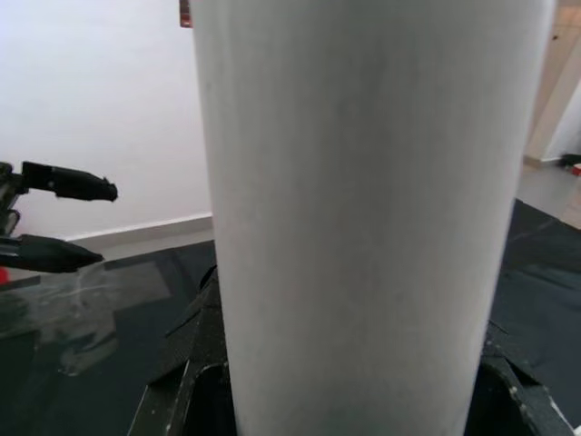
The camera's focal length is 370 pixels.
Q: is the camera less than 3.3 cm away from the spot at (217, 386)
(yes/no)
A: No.
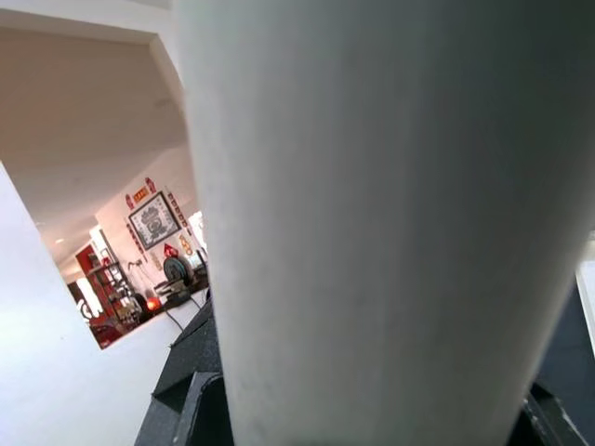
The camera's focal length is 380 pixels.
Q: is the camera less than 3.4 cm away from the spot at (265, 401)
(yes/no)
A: No.
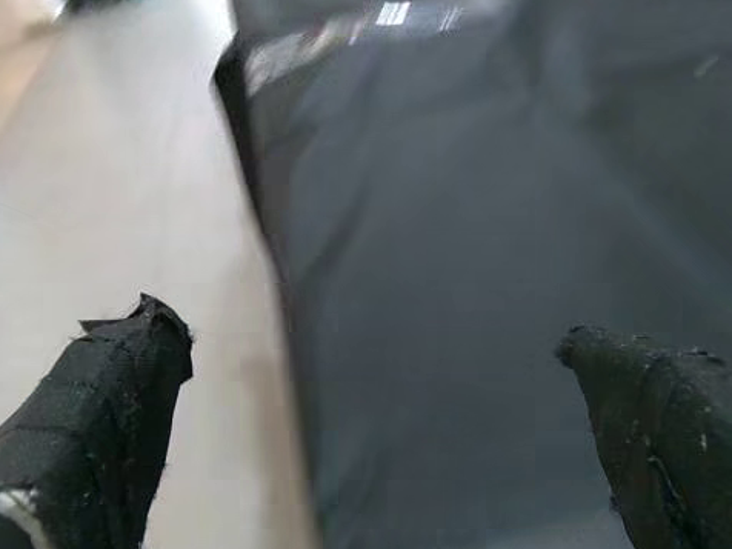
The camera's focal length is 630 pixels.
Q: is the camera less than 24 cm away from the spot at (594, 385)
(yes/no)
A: Yes.
